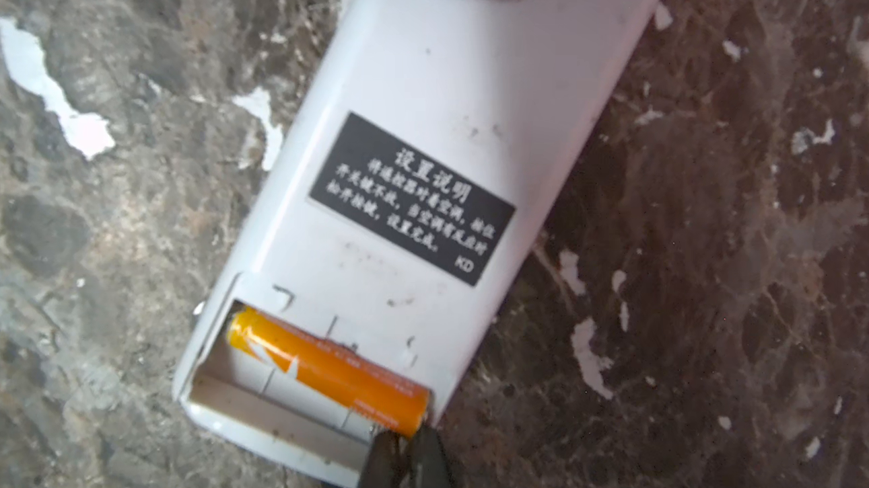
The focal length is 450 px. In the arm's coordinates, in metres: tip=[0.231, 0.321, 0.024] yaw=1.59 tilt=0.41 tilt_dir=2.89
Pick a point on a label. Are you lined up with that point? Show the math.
Label: at (384, 184)
Spot straight below the gripper: (387, 412)
Offset right in the image ≈ -0.002 m
Offset up in the image ≈ 0.052 m
Image right, in the arm's axes = (cos(yaw), sin(yaw)) = (cos(1.59), sin(1.59)) = (-0.019, 1.000)
Image up, in the arm's axes = (-sin(yaw), cos(yaw)) = (-1.000, -0.019)
Move = offset right · image right + offset up · image up = -0.002 · (-0.019, 1.000) + 0.052 · (-1.000, -0.019) = (-0.052, -0.003) m
Target = tip + move = (0.231, 0.321) + (-0.052, -0.003) = (0.179, 0.318) m
Distance to move = √((-0.052)² + (-0.003)²) = 0.052 m
Lined up (within 0.02 m)? 0.052 ≥ 0.02, so no
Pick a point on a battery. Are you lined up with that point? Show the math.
Battery: at (312, 360)
Spot straight below the gripper: (387, 412)
Offset right in the image ≈ -0.017 m
Offset up in the image ≈ 0.020 m
Image right, in the arm's axes = (cos(yaw), sin(yaw)) = (cos(1.59), sin(1.59)) = (-0.019, 1.000)
Image up, in the arm's axes = (-sin(yaw), cos(yaw)) = (-1.000, -0.019)
Move = offset right · image right + offset up · image up = -0.017 · (-0.019, 1.000) + 0.020 · (-1.000, -0.019) = (-0.020, -0.017) m
Target = tip + move = (0.231, 0.321) + (-0.020, -0.017) = (0.211, 0.304) m
Distance to move = √((-0.020)² + (-0.017)²) = 0.026 m
Lined up (within 0.02 m)? 0.026 ≥ 0.02, so no
